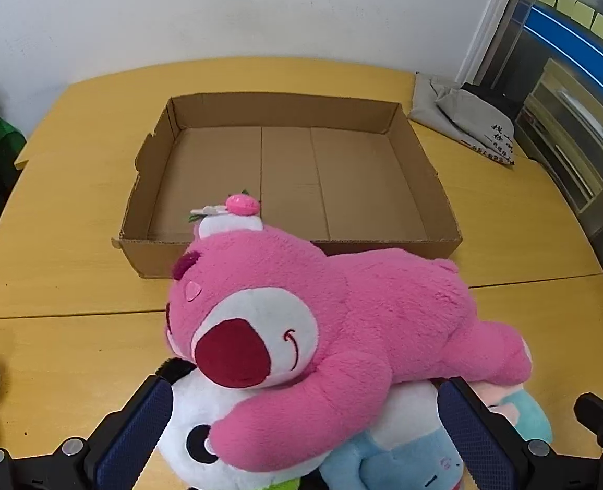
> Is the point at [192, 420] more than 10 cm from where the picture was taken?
yes
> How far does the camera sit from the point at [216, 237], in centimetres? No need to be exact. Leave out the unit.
23
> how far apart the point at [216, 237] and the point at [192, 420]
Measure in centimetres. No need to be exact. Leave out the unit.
14
